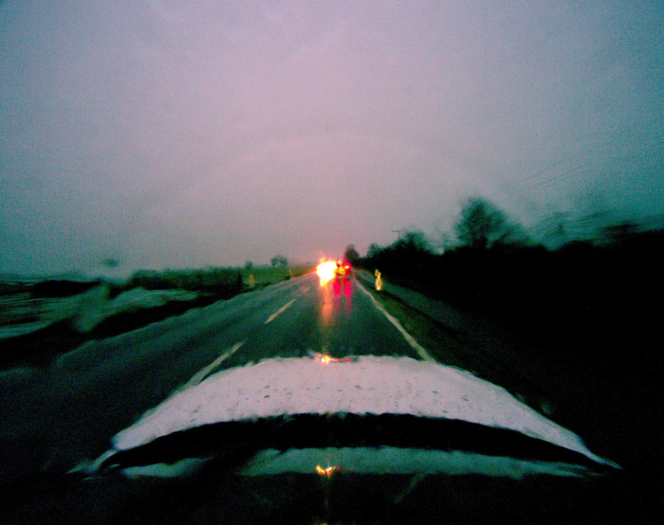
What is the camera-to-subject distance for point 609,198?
559 cm

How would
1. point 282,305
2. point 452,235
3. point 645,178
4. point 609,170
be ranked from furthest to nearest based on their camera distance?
point 452,235, point 282,305, point 609,170, point 645,178

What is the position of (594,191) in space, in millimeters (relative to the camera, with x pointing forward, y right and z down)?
(5546, 5761, -1542)

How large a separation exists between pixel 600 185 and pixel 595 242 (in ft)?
4.15

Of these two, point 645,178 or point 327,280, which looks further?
point 327,280

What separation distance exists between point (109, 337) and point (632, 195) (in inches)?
495

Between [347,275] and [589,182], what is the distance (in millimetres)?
19614

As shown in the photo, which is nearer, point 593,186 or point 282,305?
point 593,186

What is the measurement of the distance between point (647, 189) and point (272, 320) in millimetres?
8936

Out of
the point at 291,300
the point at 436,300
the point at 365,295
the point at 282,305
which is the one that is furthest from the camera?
the point at 365,295

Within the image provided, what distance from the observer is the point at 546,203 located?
784cm

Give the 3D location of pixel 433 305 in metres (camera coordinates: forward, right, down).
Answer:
(9.71, 3.79, 1.70)

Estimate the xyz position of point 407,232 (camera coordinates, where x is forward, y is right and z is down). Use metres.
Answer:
(35.41, 10.04, -4.05)

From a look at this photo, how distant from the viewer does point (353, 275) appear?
24.4 metres

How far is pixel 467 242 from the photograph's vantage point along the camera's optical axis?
18633 millimetres

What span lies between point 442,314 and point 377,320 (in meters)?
2.63

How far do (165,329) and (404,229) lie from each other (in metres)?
33.0

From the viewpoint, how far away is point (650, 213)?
16.9 feet

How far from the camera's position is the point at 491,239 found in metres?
19.2

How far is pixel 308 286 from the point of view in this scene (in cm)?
1605

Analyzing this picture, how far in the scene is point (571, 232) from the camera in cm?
584

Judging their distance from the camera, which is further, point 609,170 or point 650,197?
point 609,170

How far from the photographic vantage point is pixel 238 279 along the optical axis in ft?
76.2
